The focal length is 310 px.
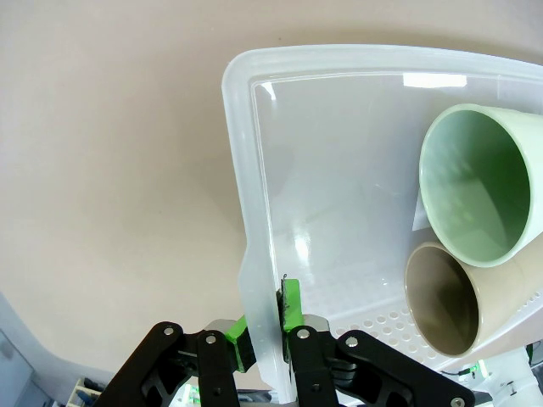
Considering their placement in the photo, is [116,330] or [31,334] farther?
[31,334]

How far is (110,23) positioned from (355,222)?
0.754 ft

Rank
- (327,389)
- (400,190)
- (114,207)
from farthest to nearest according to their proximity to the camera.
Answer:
(114,207) > (400,190) > (327,389)

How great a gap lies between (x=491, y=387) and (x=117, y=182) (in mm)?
787

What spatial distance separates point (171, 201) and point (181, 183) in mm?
20

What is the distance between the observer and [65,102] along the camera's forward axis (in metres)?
0.203

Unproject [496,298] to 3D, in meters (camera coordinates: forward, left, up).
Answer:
(0.138, -0.129, -0.052)

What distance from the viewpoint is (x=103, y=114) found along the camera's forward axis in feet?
0.687

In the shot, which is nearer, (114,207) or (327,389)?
(327,389)

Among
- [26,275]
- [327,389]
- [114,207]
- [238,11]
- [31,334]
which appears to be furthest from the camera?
[31,334]

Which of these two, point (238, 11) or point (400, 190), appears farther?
point (400, 190)

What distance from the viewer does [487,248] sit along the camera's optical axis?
0.483ft

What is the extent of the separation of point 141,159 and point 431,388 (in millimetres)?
236

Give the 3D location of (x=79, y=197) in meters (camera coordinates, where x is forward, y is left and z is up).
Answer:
(0.249, 0.179, 0.009)

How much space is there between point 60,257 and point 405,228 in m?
0.351

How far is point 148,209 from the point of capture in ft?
0.820

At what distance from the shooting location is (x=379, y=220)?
0.212 metres

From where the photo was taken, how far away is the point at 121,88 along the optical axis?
0.199m

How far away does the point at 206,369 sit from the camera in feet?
0.284

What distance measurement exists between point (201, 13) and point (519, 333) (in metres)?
0.562

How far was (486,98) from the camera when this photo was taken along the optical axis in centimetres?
17.9

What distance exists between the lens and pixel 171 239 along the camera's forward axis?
0.265 metres

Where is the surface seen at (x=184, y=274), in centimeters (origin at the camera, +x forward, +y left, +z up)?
(28.5, 8.4, -6.4)
